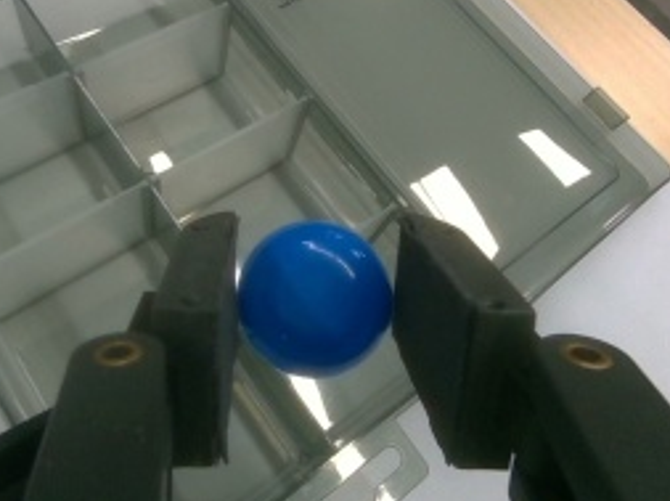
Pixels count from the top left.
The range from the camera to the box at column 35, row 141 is 20.7 centimetres.
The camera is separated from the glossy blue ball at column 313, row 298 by 9.2 centimetres.
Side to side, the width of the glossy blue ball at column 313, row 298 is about 2.5 centimetres.
